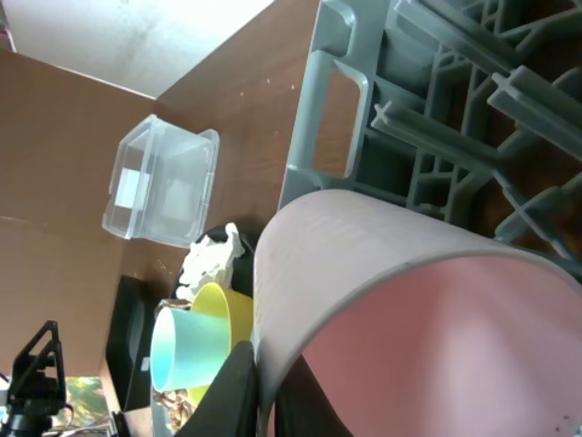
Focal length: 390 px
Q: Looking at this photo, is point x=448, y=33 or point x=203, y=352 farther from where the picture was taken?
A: It would be point x=203, y=352.
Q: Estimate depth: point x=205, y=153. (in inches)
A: Maybe 23.5 inches.
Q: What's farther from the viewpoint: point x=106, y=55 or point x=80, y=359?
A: Point x=80, y=359 is the farther one.
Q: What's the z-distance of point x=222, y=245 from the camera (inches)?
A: Depth: 17.8 inches.
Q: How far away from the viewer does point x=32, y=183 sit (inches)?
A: Approximately 38.2 inches.
